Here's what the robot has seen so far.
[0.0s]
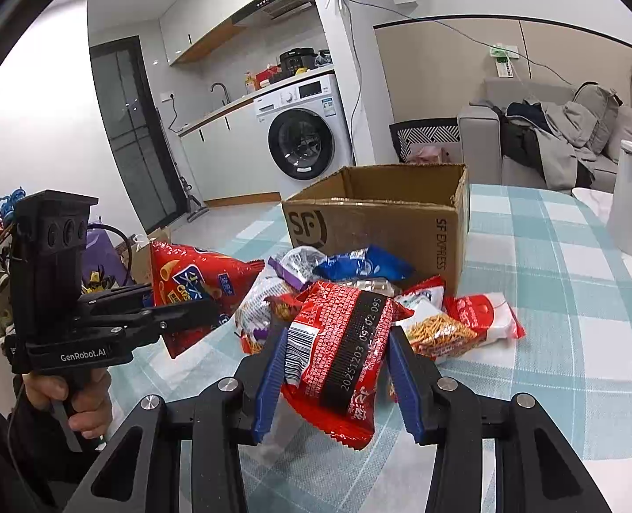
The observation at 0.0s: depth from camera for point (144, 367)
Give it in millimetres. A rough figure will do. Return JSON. {"value_mm": 301}
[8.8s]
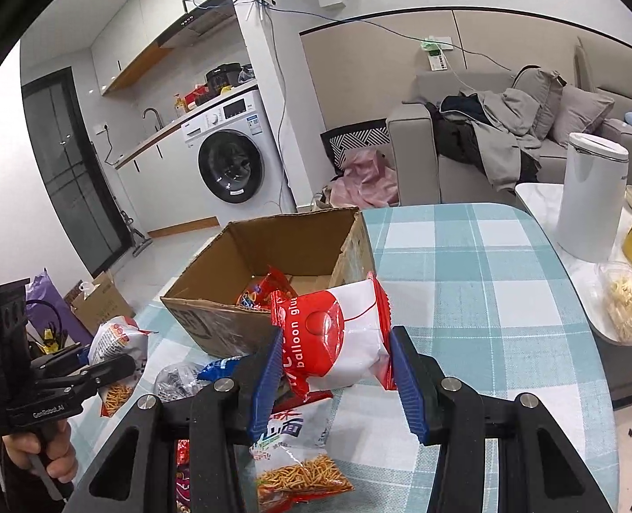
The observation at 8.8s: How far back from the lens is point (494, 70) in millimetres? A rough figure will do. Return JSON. {"value_mm": 1210}
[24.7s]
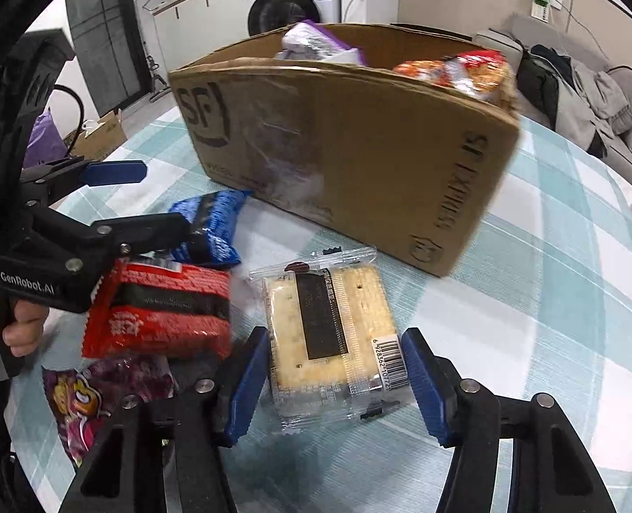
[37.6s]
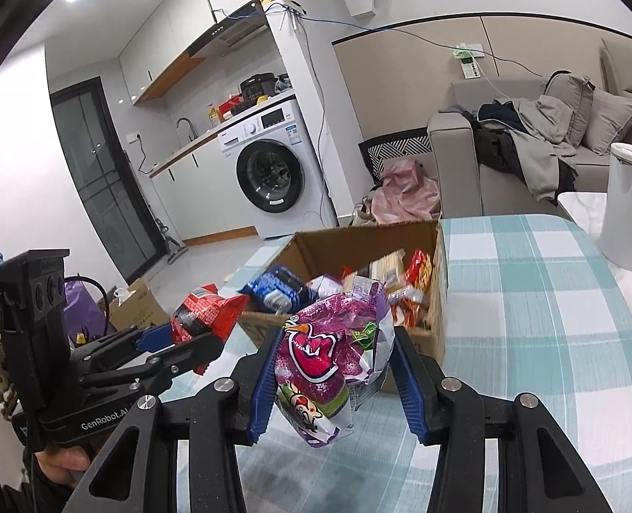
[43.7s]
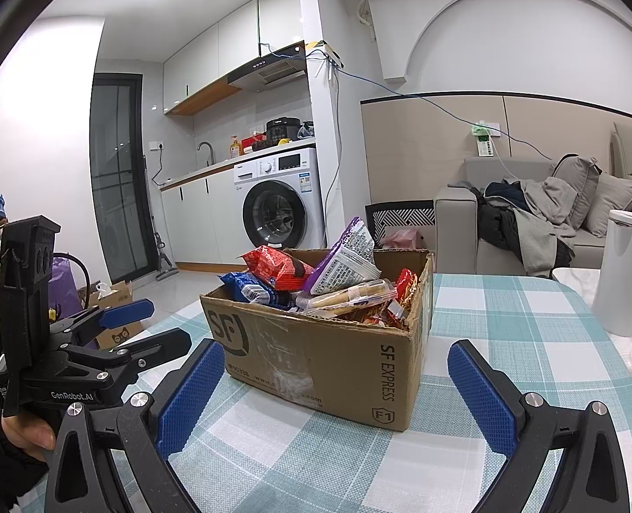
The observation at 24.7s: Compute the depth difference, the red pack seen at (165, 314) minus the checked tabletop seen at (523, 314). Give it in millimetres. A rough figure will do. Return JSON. {"value_mm": -23}
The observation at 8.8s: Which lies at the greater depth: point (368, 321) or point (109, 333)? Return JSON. {"value": "point (109, 333)"}
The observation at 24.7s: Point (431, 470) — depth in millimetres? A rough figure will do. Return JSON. {"value_mm": 90}
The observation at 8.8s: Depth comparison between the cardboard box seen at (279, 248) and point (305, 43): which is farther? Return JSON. {"value": "point (305, 43)"}
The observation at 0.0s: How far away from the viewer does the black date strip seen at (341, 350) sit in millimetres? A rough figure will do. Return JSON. {"value_mm": 120}
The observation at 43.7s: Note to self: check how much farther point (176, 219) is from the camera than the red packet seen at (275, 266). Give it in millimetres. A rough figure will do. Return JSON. {"value_mm": 2309}
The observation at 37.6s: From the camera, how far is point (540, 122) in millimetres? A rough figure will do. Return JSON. {"value_mm": 859}
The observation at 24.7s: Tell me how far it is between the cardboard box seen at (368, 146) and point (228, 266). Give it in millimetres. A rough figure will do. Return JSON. {"value_mm": 107}
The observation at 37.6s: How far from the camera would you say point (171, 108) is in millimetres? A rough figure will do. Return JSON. {"value_mm": 2487}
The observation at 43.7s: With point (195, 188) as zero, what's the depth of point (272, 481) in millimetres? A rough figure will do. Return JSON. {"value_mm": -2153}
